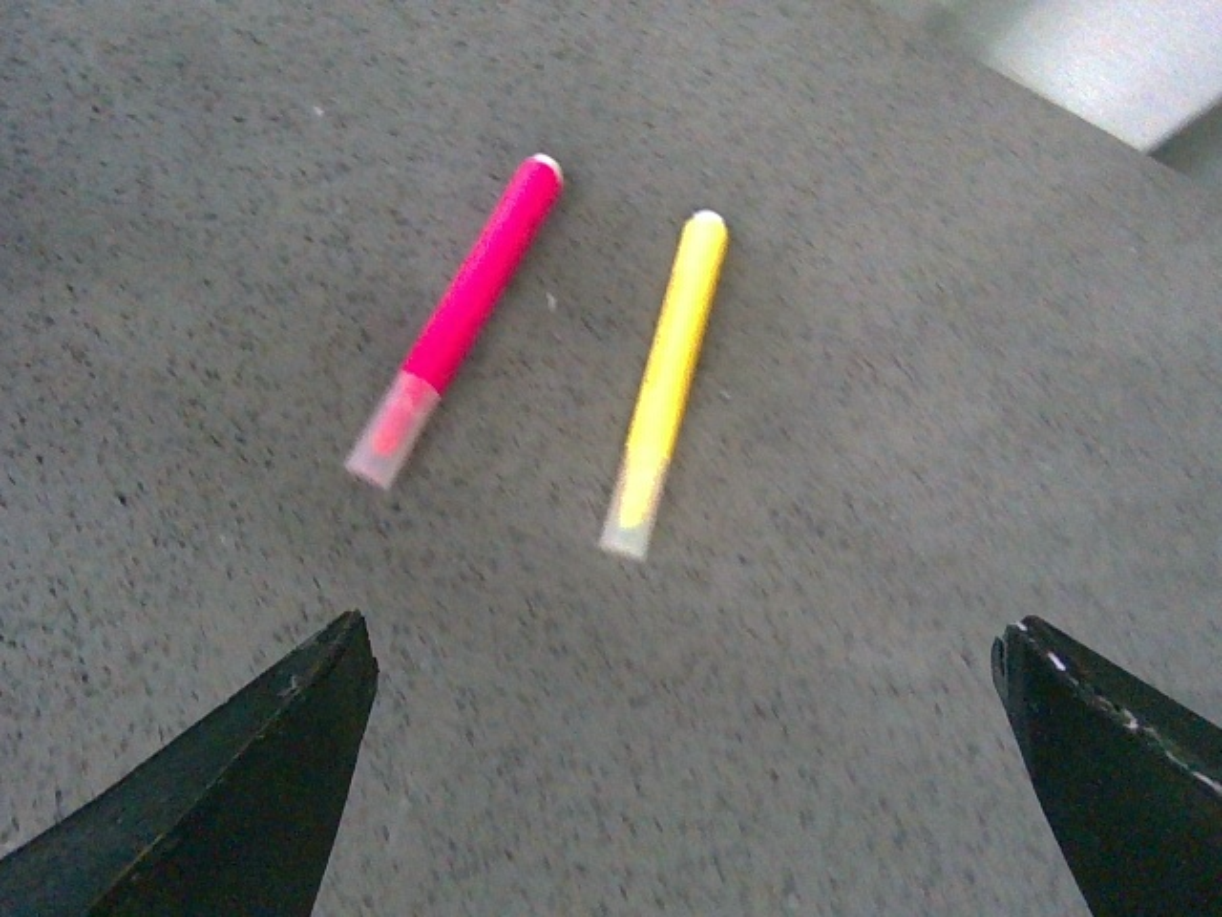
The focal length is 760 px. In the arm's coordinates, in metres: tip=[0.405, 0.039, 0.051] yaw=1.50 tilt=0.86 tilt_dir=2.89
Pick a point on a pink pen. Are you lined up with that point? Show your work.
Pink pen: at (440, 352)
Where the gripper would land if lowered straight down: (534, 684)
Offset right in the picture ~ -0.039 m
Offset up in the picture ~ 0.107 m
Picture right, in the arm's axes = (cos(yaw), sin(yaw)) = (cos(1.50), sin(1.50)) = (0.071, 0.997)
Picture up, in the arm's axes = (-sin(yaw), cos(yaw)) = (-0.997, 0.071)
Move = offset right * picture right + offset up * picture up = -0.039 * (0.071, 0.997) + 0.107 * (-0.997, 0.071) = (-0.109, -0.031) m
New position = tip + move = (0.405, 0.039) + (-0.109, -0.031) = (0.296, 0.008) m
Distance to move = sqrt((-0.109)**2 + (-0.031)**2) = 0.113 m
Lined up (within 0.02 m)? 0.113 >= 0.02, so no
